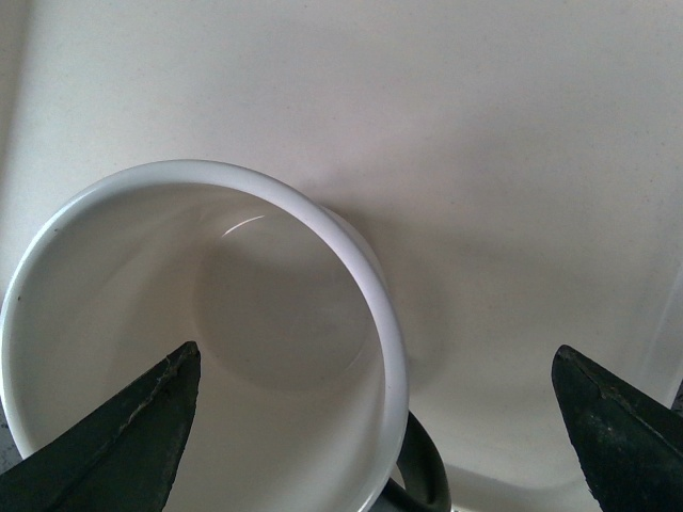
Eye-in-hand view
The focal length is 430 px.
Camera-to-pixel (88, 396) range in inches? 4 inches.
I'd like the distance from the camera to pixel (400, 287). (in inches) 7 inches.
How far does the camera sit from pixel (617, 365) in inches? 7 inches.
